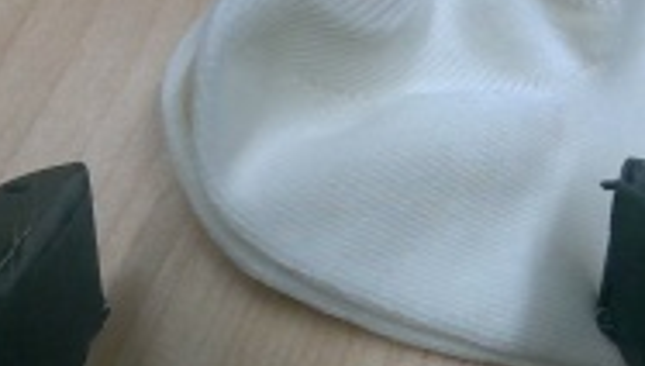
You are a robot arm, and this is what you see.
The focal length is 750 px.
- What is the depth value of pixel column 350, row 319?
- 10.3 cm
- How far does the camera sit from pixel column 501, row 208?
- 9.8 cm
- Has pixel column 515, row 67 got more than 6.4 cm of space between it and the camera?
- yes
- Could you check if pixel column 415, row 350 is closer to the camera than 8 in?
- yes
